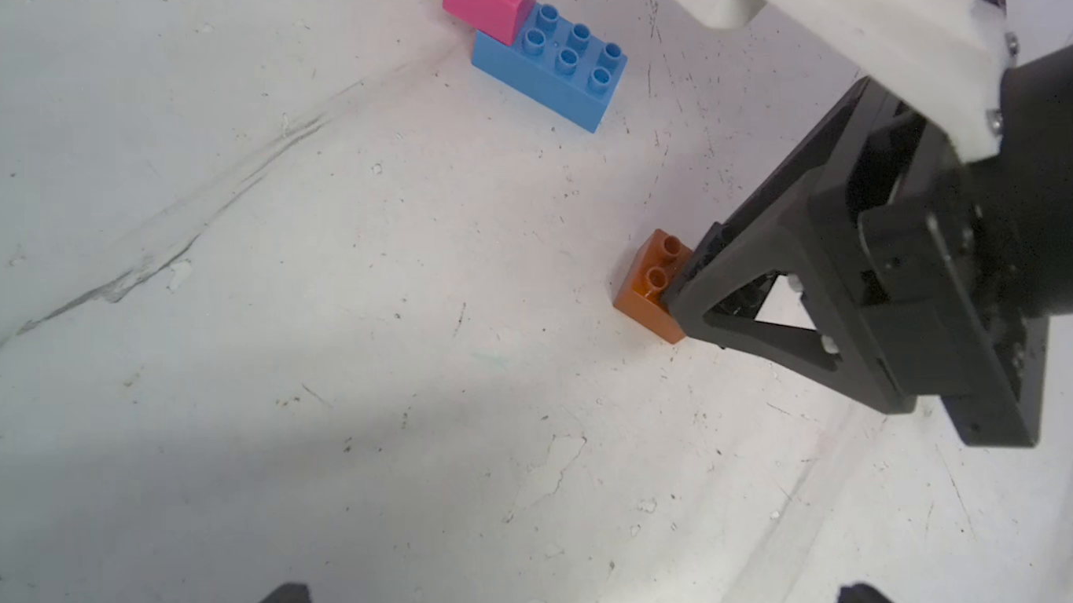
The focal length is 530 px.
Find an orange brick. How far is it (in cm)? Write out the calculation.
Position in the image: (664, 255)
Edges: (644, 326), (687, 247)
Apparent size = sqrt((687 - 644)^2 + (326 - 247)^2) = 90 px
True size ≈ 3.6 cm
Distance from the camera = focal length * true size / apparent size = 530 * 3.6 / 90 = 21.2 cm
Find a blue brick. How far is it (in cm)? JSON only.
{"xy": [559, 65], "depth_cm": 22.8}
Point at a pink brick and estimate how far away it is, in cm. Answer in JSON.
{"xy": [491, 3], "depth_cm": 21.0}
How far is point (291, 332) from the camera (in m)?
0.184
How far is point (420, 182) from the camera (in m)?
0.215
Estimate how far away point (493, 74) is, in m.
0.241
